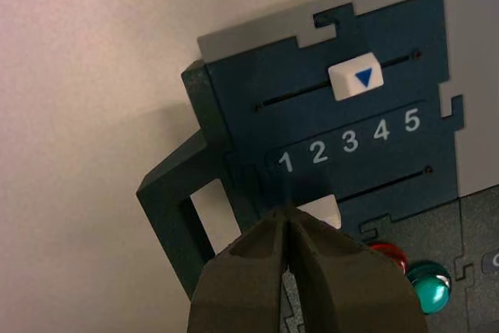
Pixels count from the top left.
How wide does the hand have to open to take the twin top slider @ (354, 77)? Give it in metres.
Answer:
0.019 m
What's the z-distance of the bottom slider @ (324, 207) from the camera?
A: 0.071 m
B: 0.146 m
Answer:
B
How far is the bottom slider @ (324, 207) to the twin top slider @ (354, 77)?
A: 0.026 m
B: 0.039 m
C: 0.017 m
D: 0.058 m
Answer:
D
